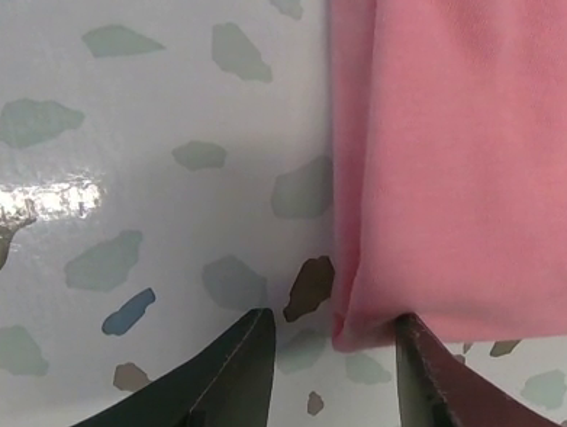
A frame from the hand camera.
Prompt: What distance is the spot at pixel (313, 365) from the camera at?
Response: The spot at pixel (313, 365) sits 6.3 inches from the camera.

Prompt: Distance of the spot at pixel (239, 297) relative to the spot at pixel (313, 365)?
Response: Measured in 3D, the distance from the spot at pixel (313, 365) to the spot at pixel (239, 297) is 1.2 inches.

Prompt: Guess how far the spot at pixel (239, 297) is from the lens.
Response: From the lens, the spot at pixel (239, 297) is about 5.9 inches away.

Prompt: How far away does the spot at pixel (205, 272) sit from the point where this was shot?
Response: The camera's distance to the spot at pixel (205, 272) comes out to 5.7 inches.

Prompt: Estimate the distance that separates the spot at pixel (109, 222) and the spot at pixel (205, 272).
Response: The Euclidean distance from the spot at pixel (109, 222) to the spot at pixel (205, 272) measures 1.0 inches.

